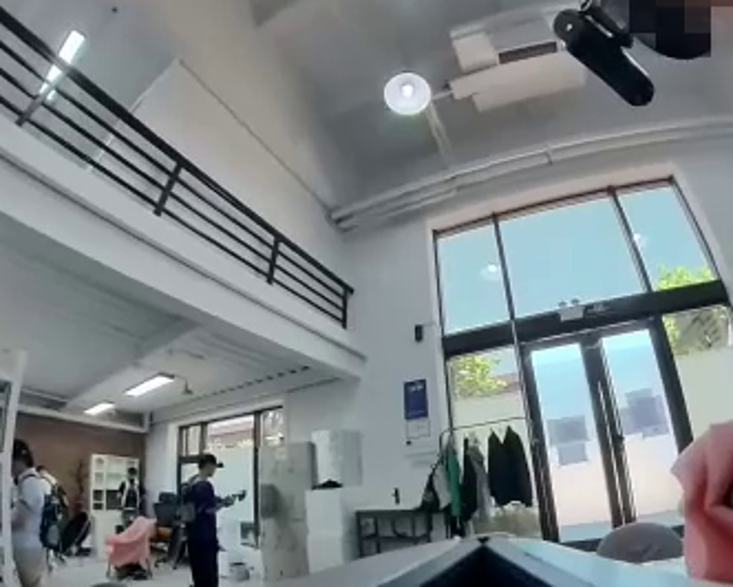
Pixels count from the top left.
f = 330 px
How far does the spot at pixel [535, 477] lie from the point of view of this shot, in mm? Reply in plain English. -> Seen from the camera, the spot at pixel [535, 477] lies at a depth of 2857 millimetres.
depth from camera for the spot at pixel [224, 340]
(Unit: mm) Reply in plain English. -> The spot at pixel [224, 340] sits 3955 millimetres from the camera.
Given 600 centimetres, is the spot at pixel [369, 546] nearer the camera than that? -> yes
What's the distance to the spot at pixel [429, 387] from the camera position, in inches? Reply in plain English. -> The depth of the spot at pixel [429, 387] is 148.5 inches.
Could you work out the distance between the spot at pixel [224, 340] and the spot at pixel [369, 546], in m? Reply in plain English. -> Measured in 3D, the distance from the spot at pixel [224, 340] to the spot at pixel [369, 546] is 2.848 metres.
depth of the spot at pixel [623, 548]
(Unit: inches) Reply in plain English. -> From the lens, the spot at pixel [623, 548] is about 25.7 inches away.
